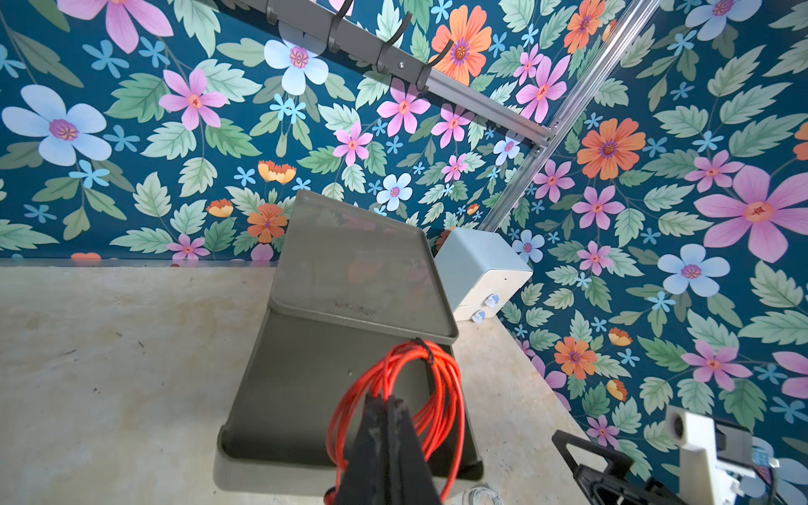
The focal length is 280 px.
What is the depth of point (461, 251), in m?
0.619
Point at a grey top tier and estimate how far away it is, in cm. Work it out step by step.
Location: (357, 274)
Edge pixels: (283, 248), (443, 292)
Apparent span = sqrt((443 - 283)^2 + (292 - 248)^2) = 166 px
Real span ≈ 19.8 cm
Depth = focal length * real span / apparent span = 280 * 19.8 / 166 = 33.4 cm
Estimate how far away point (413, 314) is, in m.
0.310
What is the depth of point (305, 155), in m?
0.491
